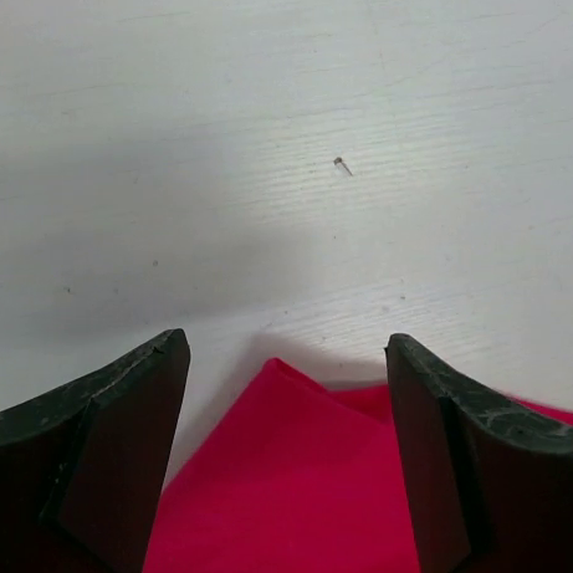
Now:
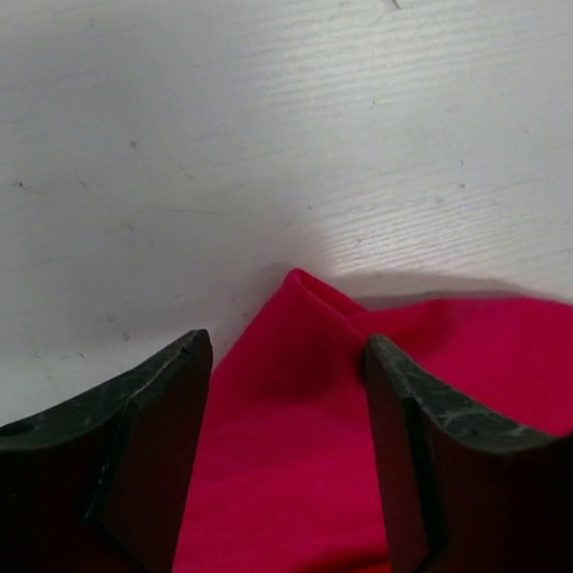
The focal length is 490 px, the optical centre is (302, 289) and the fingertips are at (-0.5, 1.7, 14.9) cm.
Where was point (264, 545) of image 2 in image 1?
out of view
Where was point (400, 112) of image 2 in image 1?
[354, 244]
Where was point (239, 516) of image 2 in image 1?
out of view
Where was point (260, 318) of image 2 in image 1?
[241, 400]
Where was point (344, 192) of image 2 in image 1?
[313, 301]
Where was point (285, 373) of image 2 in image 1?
[261, 444]
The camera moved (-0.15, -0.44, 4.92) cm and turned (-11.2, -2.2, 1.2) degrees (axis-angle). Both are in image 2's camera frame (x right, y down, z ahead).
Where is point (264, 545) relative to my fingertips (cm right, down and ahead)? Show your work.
In image 1: out of view, so can't triangulate
Depth ≈ 19.9 cm
Right of the camera = (x - centre x) × depth / focal length = (264 - 302) × 19.9 / 490 = -1.5 cm
Down from the camera = (y - centre y) × depth / focal length = (545 - 289) × 19.9 / 490 = 10.4 cm
Offset = (right, down, depth) - fingertips = (-1.5, 10.4, 19.9) - (-0.5, 1.7, 14.9) = (-1.0, 8.7, 5.0) cm
Would the fingertips close on that exact spot? no
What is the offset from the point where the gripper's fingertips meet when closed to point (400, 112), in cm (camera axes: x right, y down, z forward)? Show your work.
In image 1: (354, 244)
Lens distortion: small
With the camera's turn undone = (354, 244) rotated by (11.2, 2.2, -1.2) degrees = (374, 143)
Shift in y = 143 - 112 = 31 px
Pixels from centre = 143 - 289 = -146 px
Depth = (focal length × move down - pixels from centre × move ahead) / shift = (490 × (-0.44) - (-146) × 4.92) / 31 = (-215.6 - (-718.32)) / 31 = 502.72 / 31 = 16.2 cm
Right of the camera = (x - centre x) × depth / focal length = (400 - 302) × 16.2 / 490 = 3.2 cm
Down from the camera = (y - centre y) × depth / focal length = (112 - 289) × 16.2 / 490 = -5.9 cm
Offset = (right, down, depth) - fingertips = (3.2, -5.9, 16.2) - (-0.5, 1.7, 14.9) = (3.7, -7.6, 1.3) cm
Would the fingertips close on that exact spot? no
